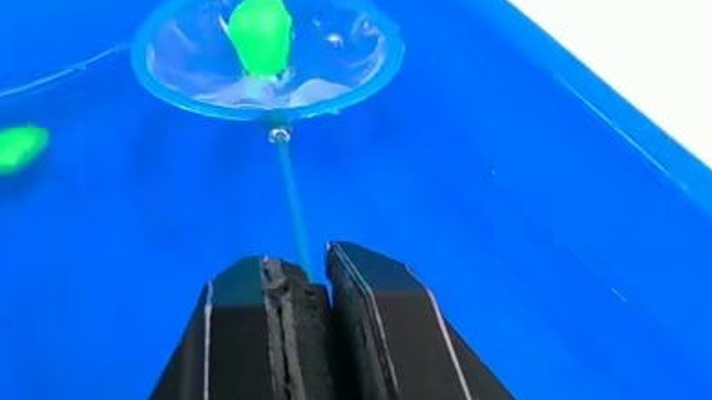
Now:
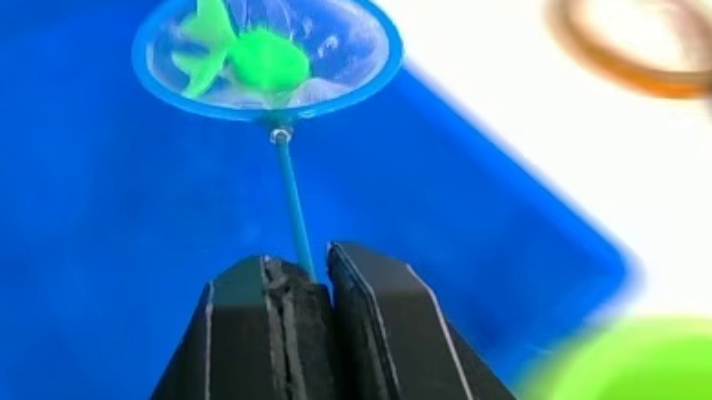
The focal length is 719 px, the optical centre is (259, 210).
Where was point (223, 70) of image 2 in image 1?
hidden
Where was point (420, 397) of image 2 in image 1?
on the gripper
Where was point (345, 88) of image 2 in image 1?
moved
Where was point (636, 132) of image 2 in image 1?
out of view
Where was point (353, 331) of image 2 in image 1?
on the gripper
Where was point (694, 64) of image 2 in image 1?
out of view
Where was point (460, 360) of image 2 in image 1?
on the gripper
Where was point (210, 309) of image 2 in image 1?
on the gripper
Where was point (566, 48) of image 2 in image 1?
out of view
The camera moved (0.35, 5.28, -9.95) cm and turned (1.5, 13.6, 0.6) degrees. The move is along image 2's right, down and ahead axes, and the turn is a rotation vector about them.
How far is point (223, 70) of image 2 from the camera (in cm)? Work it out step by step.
In image 1: hidden, so can't triangulate
Estimated depth ≈ 20.5 cm
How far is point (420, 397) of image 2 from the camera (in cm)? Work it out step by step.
In image 1: it moves with the camera, so can't triangulate
Estimated depth ≈ 6.2 cm
